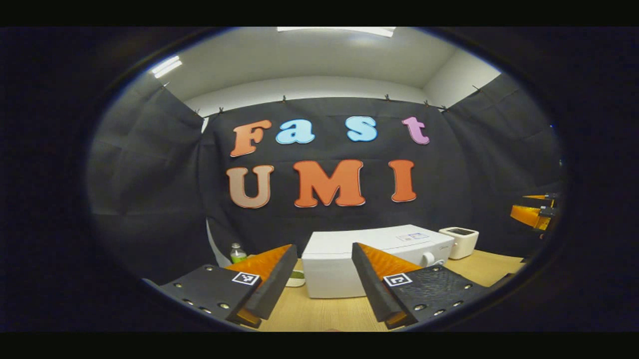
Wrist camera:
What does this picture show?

It shows a fisheye view of a gripper's two fingers in front of a white box on a wooden table, with "Fast UMI" in colorful letters on a black curtain behind.

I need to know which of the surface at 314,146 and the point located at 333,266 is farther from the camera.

the surface at 314,146

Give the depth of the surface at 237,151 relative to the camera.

~37 in

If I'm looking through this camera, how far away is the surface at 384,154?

~34 in

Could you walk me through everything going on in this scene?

Through a round fisheye view, two black and orange gripper fingers with square markers reach over a light wooden table toward a white box. A small white object and a bottle with a green label sit nearby, and part of another orange and black device shows at the right. Behind the table, a black curtain carries colorful letters spelling "Fast UMI".

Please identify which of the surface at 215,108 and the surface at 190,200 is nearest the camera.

the surface at 190,200

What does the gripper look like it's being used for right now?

Possibly approaching a white box

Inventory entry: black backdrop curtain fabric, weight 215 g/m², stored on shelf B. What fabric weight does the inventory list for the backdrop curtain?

The inventory lists the curtain fabric at 215 g/m².

